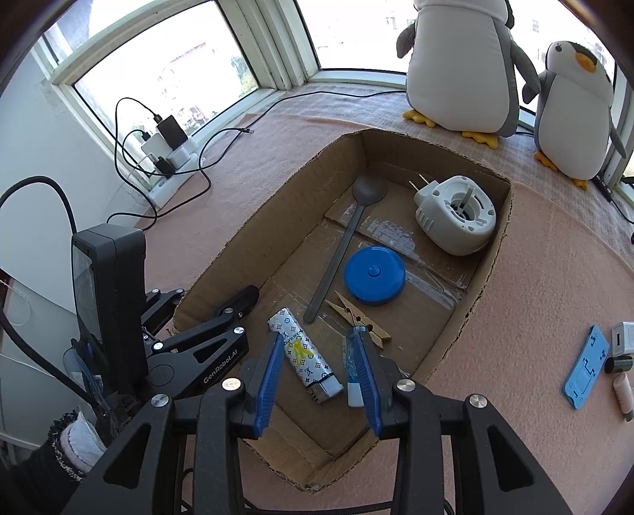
Distance of the surface at <300, 338> from camera < 40 cm?
[1] No
[2] Yes
Answer: 2
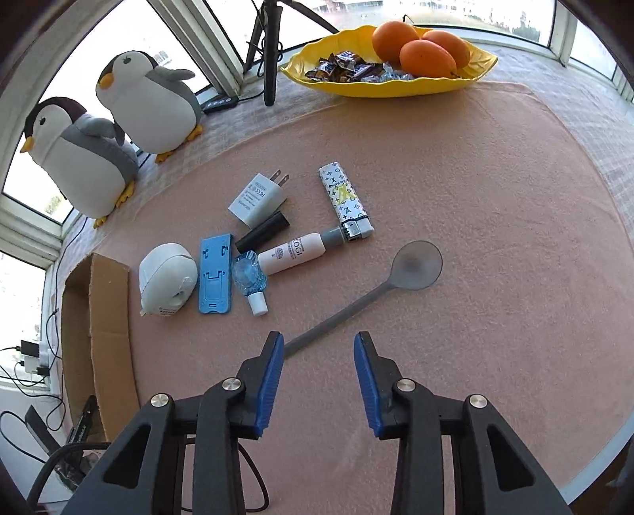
Distance of the surface at <377, 367> from camera < 4.7 cm?
[1] No
[2] Yes
Answer: 1
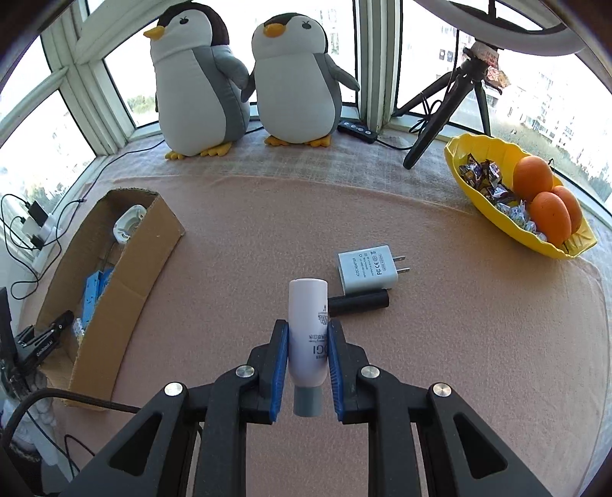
Distance of the surface at <488, 161> from camera < 9.1 cm?
[1] Yes
[2] No
Answer: 2
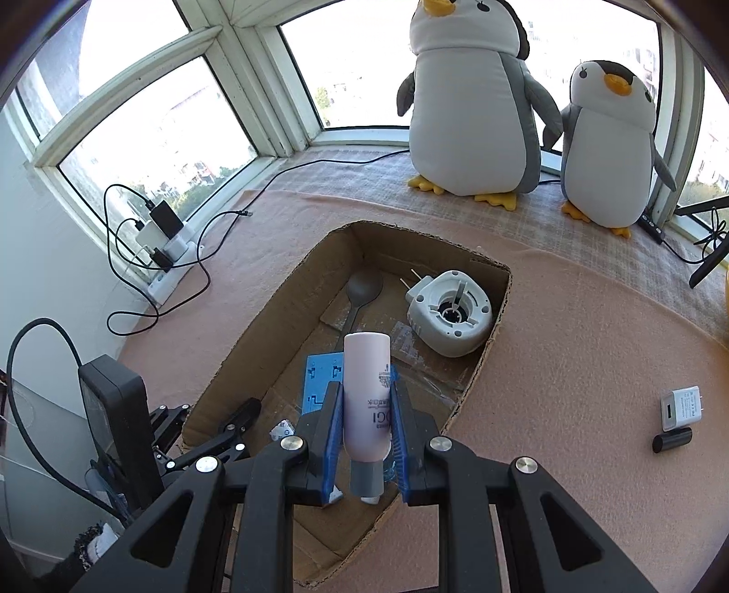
Distance of the surface at <316, 251> from camera < 10 cm?
[1] No
[2] Yes
Answer: 1
